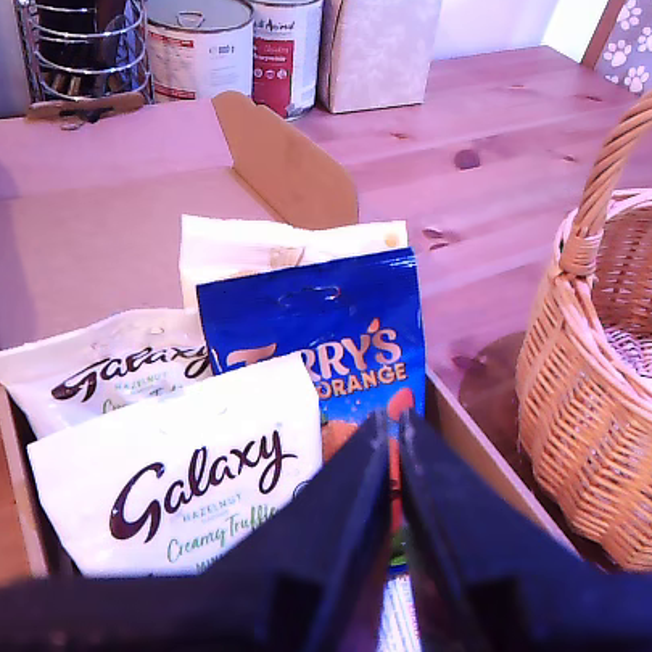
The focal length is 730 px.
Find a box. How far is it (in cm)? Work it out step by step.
Position in the image: (377, 24)
Endpoints: (322, 37), (434, 26)
Apparent size = √((434 - 322)² + (37 - 26)²) = 113 px
Real size ≈ 11.6 cm
Depth = focal length · real size / apparent size = 730 · 11.6 / 113 = 74.9 cm
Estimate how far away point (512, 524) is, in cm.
8.9
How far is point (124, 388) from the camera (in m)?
0.33
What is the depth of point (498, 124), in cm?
78.1
